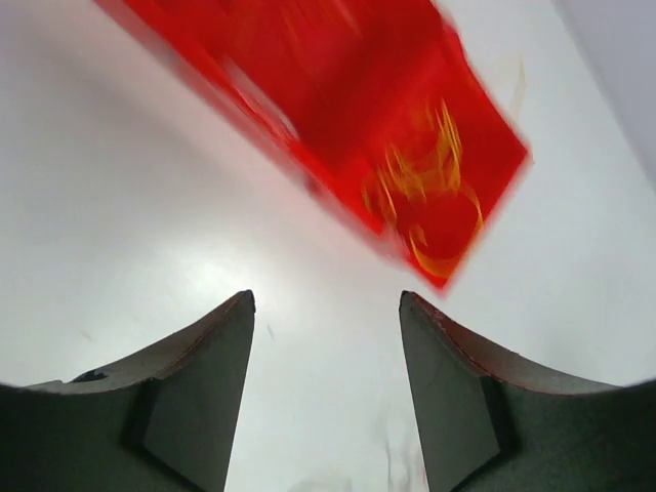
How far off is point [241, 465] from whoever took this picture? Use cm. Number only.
33.7

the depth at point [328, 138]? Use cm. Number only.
26.6

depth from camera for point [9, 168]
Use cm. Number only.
22.5

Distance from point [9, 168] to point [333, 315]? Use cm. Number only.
24.6

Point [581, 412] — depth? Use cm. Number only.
4.4

